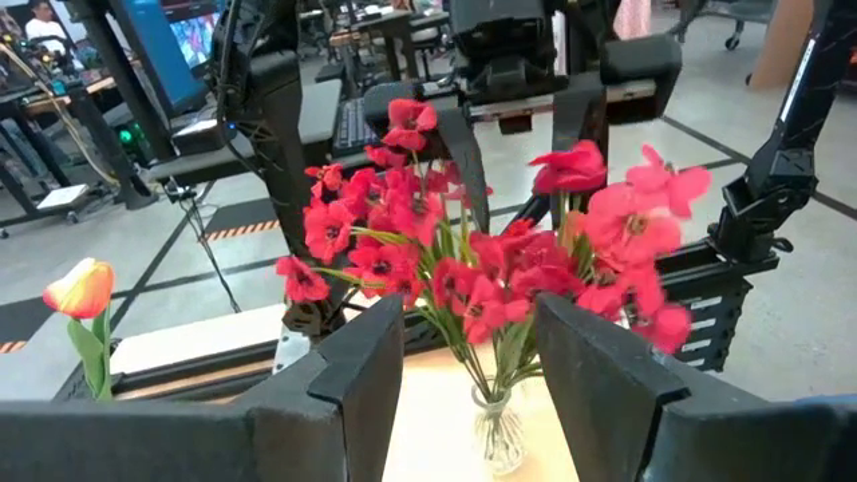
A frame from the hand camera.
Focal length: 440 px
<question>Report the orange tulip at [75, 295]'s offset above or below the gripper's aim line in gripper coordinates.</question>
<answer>Down: 3.2 inches.</answer>
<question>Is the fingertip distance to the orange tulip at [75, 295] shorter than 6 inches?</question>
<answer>No.</answer>
